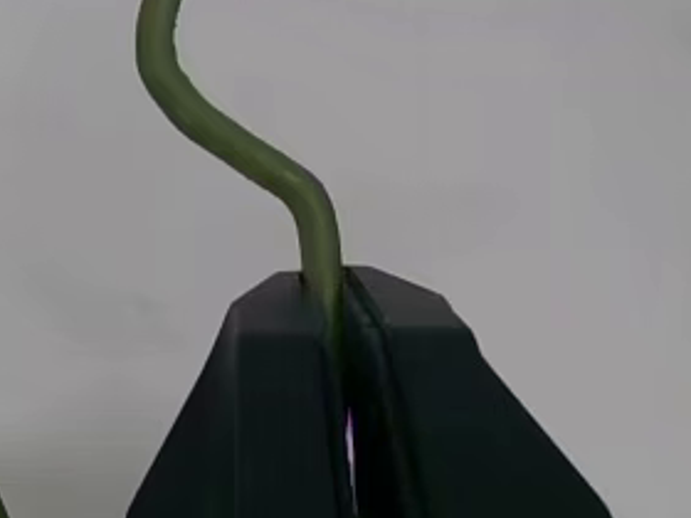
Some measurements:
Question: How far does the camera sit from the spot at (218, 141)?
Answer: 10 cm

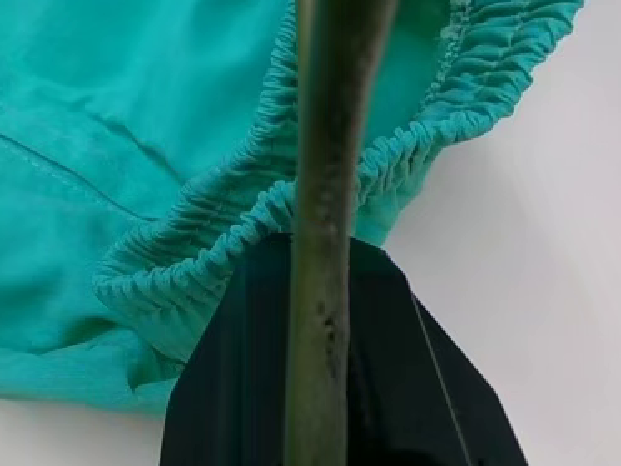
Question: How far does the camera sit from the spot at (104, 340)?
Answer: 12 cm

